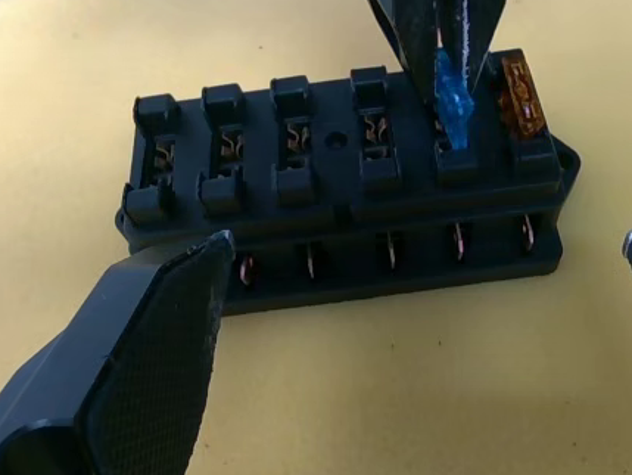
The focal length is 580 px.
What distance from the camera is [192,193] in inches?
4.86

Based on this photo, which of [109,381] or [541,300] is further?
[541,300]

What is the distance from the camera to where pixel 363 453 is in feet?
0.388

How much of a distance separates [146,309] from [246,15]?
0.468ft

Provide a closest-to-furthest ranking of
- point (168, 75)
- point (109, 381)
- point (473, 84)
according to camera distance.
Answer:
point (109, 381)
point (473, 84)
point (168, 75)

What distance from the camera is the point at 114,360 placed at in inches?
2.59

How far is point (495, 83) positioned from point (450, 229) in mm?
33

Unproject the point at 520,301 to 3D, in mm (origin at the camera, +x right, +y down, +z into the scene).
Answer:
(46, 14, 128)

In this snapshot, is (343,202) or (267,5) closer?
(343,202)

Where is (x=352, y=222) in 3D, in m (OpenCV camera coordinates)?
(0.007, -0.003, 0.118)

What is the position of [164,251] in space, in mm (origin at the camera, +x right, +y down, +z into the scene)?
(-23, 2, 90)

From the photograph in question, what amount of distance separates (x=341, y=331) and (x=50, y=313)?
0.234ft

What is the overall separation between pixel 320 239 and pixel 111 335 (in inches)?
2.35

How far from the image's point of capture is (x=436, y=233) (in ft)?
0.417

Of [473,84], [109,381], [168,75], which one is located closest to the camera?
[109,381]

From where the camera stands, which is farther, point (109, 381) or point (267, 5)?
point (267, 5)

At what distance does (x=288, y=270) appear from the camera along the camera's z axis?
130 millimetres

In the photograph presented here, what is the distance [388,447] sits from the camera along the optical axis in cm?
11.8

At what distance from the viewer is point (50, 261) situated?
156mm

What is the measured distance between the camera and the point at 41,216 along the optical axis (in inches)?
6.42

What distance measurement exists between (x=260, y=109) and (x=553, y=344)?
82 millimetres

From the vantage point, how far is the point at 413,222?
116mm
